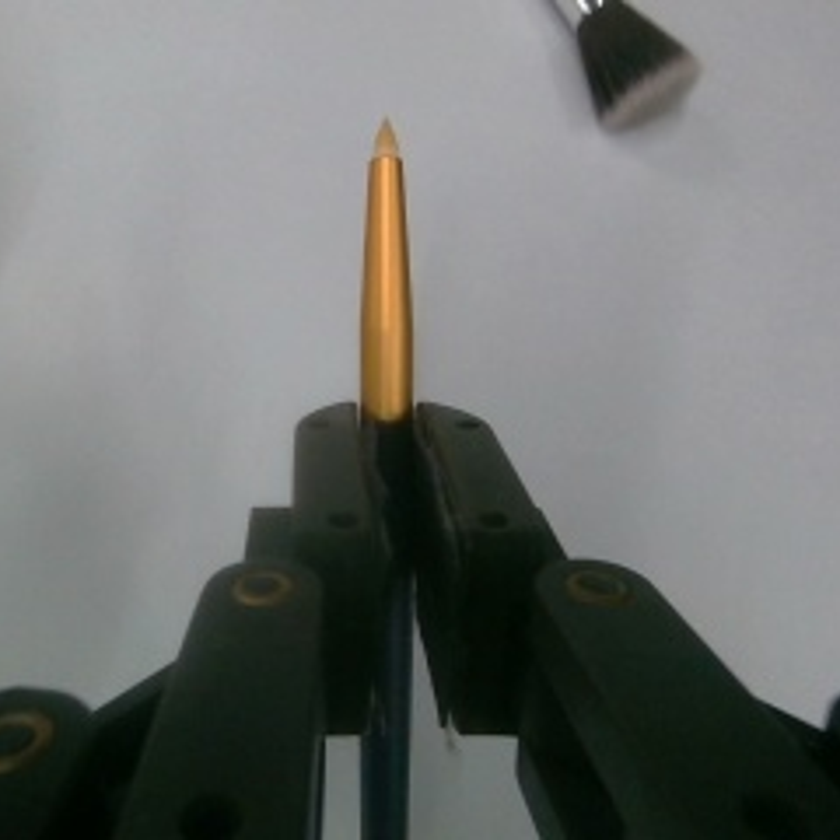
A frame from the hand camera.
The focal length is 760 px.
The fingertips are 0.053 m off the tabletop.
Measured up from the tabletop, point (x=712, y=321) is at 0.000 m.
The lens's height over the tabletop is 0.162 m.
